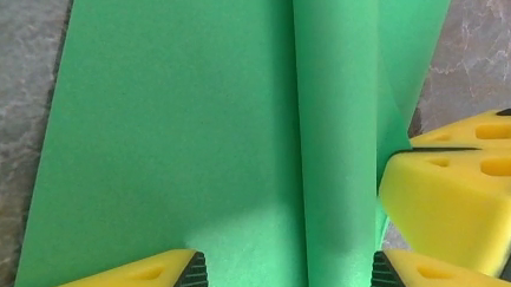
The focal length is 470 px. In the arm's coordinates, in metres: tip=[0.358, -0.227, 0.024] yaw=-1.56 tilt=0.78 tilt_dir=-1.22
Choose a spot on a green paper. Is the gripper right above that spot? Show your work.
Green paper: at (174, 138)
Where the gripper would land: (250, 246)
Gap right in the image ≈ -0.017 m
Gap up in the image ≈ 0.028 m
Image right, in the arm's axes = (cos(yaw), sin(yaw)) = (cos(-1.56), sin(-1.56)) = (0.011, -1.000)
Image up, in the arm's axes = (-sin(yaw), cos(yaw)) = (1.000, 0.011)
Move = gap right × image right + gap up × image up = -0.017 × (0.011, -1.000) + 0.028 × (1.000, 0.011) = (0.028, 0.017) m
New position = tip + move = (0.358, -0.227) + (0.028, 0.017) = (0.386, -0.210) m
Length of the move = √(0.028² + 0.017²) = 0.033 m
Lined up (within 0.02 m)? 0.033 ≥ 0.02, so no
